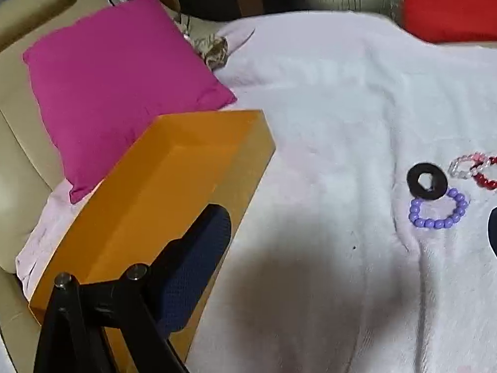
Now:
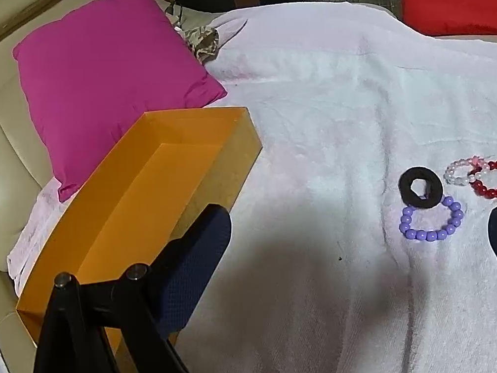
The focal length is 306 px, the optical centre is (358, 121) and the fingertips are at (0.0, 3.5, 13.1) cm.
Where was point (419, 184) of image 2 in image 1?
[425, 177]
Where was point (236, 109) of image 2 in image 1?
[251, 112]
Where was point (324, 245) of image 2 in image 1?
[338, 236]
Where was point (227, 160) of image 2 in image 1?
[243, 159]
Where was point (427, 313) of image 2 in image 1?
[438, 294]
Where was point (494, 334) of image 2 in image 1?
out of view
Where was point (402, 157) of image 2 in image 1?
[409, 154]
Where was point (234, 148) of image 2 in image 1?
[250, 148]
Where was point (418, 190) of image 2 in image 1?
[425, 184]
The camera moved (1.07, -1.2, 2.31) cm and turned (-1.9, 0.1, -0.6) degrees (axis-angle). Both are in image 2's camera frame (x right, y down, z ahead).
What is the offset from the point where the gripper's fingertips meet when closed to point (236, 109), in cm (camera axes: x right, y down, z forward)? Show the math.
In image 1: (251, 112)
Lens distortion: too large to triangulate
Depth by eye ≈ 34.6 cm
Right of the camera ≈ -14.6 cm
Down from the camera ≈ -1.4 cm
From the fingertips = (right, down, depth) - fingertips = (-14.6, -1.4, 34.6) - (0.0, 3.5, 13.1) = (-14.6, -4.9, 21.5) cm
Would closing now pinch that exact spot? no
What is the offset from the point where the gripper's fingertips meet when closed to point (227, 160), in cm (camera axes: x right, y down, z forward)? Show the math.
In image 1: (243, 159)
Lens distortion: too large to triangulate
Depth by eye ≈ 29.8 cm
Right of the camera ≈ -13.7 cm
Down from the camera ≈ 4.0 cm
From the fingertips = (right, down, depth) - fingertips = (-13.7, 4.0, 29.8) - (0.0, 3.5, 13.1) = (-13.7, 0.5, 16.7) cm
Would closing now pinch that exact spot? no
